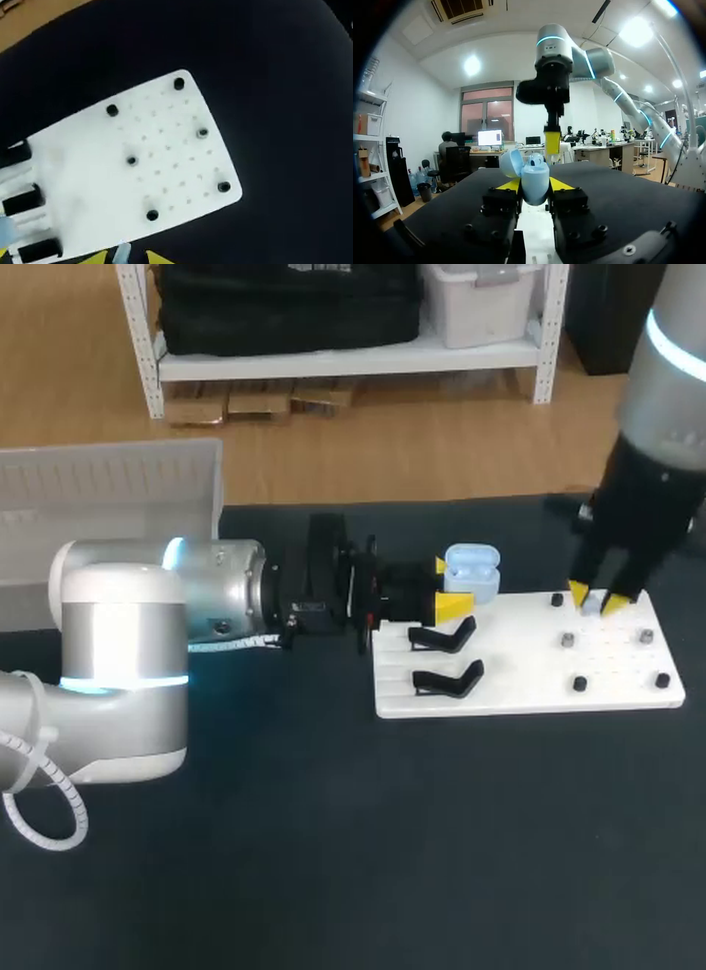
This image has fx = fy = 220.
the board at [118, 169] distance from viewpoint: 23 centimeters.
point [251, 176] depth (from camera): 24 centimeters.
point [73, 203] distance from the board at [118, 169]: 6 centimeters.
point [73, 203] depth estimate: 22 centimeters.
point-to-point distance point [15, 83]–point [232, 70]: 30 centimeters.
range to point [292, 95]: 27 centimeters.
